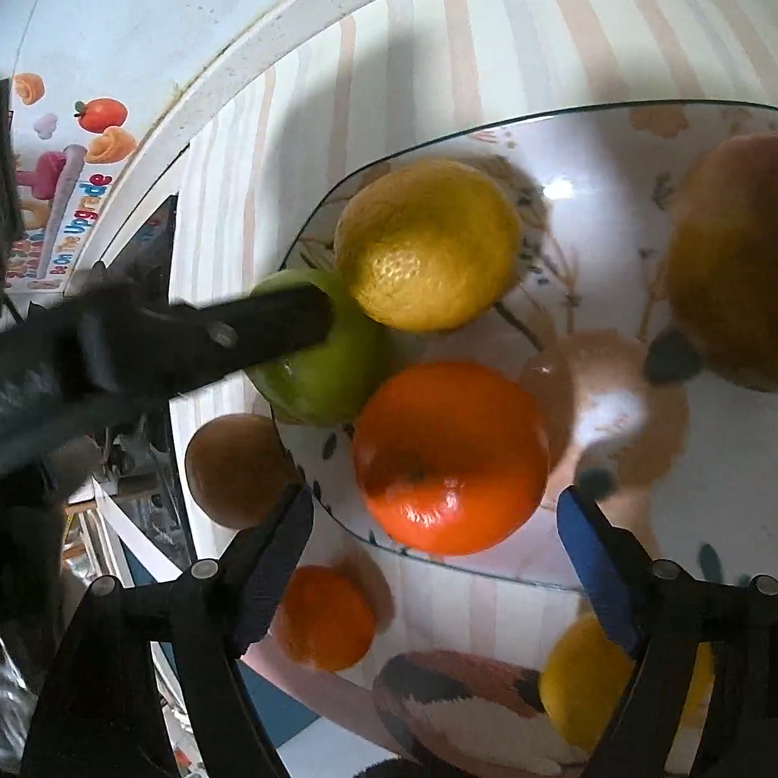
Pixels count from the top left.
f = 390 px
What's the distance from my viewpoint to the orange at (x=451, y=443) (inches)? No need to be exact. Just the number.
4
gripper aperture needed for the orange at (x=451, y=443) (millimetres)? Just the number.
58
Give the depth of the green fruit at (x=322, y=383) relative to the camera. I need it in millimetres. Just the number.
130
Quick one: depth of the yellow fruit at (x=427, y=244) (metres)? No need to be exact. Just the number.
0.10
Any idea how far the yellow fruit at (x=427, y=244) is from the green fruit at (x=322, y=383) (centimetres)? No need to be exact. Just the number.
6
